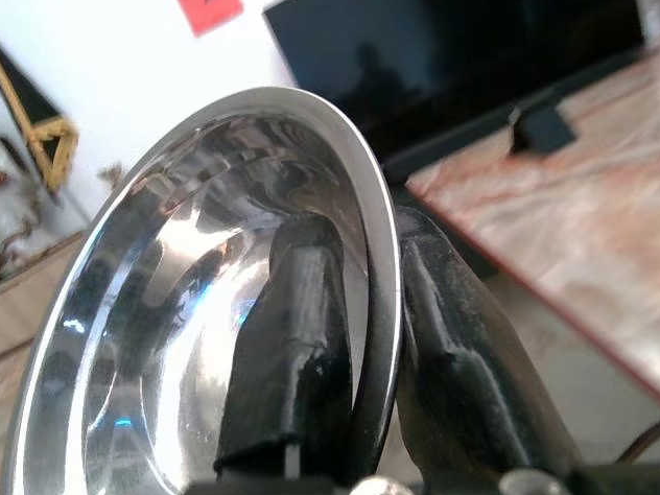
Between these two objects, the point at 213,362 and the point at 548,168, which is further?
the point at 548,168

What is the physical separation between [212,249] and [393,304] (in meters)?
0.117

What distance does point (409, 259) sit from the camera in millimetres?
71

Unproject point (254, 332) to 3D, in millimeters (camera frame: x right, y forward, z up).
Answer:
(-11, 64, -13)

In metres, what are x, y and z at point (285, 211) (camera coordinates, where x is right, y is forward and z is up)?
(-0.016, 0.149, 0.013)

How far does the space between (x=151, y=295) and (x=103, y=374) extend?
34 millimetres

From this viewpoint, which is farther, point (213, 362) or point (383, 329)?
point (213, 362)

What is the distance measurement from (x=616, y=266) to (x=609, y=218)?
8.3cm

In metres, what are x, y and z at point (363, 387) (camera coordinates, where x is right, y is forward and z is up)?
(0.005, 0.065, -0.022)

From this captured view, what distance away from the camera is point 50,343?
15.7 centimetres

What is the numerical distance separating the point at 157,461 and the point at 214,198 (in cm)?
9.5

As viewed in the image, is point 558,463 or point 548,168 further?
point 548,168

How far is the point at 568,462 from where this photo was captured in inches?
2.39

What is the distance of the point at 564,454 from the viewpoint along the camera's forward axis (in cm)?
6.2

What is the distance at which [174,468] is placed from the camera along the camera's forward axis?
14.3 cm

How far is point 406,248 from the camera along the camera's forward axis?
0.073 m

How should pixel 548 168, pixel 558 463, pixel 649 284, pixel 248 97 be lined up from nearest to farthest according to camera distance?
pixel 558 463 < pixel 248 97 < pixel 649 284 < pixel 548 168

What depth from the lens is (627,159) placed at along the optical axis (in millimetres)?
488

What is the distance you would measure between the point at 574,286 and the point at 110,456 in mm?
338

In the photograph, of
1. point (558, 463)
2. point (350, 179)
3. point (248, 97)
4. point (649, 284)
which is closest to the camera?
point (558, 463)

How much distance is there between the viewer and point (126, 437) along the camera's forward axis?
151 millimetres

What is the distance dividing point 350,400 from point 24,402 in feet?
0.455

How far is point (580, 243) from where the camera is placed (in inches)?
15.13
